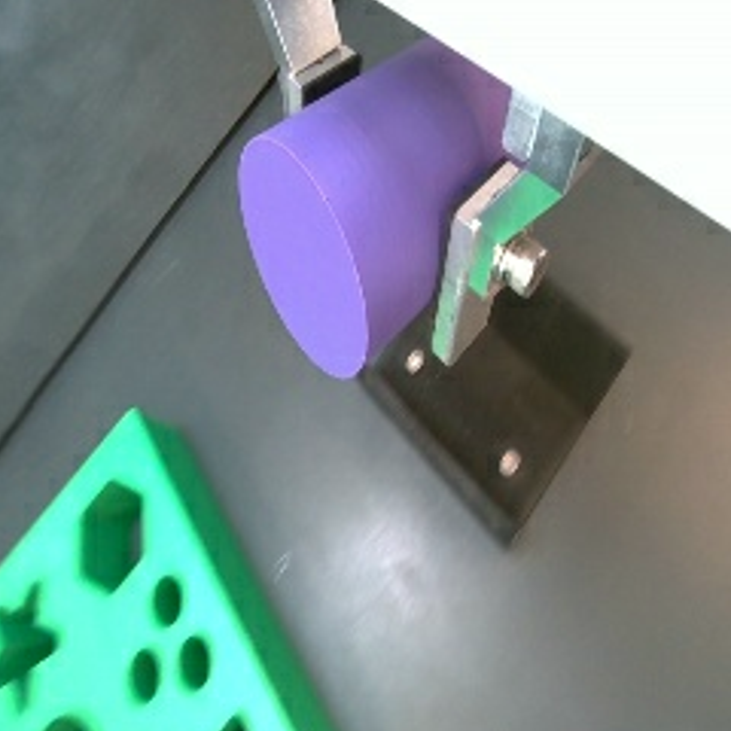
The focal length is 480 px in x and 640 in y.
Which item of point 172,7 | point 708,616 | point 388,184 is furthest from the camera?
point 172,7

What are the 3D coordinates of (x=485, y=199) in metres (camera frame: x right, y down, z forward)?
(0.028, -0.029, 0.112)

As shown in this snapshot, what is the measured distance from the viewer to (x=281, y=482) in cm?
32.6

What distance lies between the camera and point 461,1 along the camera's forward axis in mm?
75

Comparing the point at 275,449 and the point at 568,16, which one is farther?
the point at 275,449

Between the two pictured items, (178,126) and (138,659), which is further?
(178,126)

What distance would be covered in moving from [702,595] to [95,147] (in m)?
0.463

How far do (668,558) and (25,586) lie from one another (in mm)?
385

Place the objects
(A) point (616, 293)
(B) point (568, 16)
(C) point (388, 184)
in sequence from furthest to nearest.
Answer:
(A) point (616, 293) → (C) point (388, 184) → (B) point (568, 16)

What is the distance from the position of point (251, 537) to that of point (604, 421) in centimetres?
23.2

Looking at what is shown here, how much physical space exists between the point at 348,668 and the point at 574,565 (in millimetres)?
141

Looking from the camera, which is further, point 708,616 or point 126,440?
point 126,440

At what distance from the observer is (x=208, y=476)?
0.340 m

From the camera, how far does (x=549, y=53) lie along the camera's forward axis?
2.68 inches

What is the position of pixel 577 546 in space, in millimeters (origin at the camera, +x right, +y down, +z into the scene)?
(122, 78, 276)

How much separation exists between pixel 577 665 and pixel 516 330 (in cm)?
14.6

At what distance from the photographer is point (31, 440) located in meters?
0.384

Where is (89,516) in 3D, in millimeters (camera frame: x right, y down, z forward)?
(-180, 74, 306)

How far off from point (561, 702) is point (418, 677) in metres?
0.078

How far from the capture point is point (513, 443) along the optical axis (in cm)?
29.1

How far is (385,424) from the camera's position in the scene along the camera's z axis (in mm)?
319

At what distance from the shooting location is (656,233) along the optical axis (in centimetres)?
30.7

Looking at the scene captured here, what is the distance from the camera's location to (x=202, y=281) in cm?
38.0
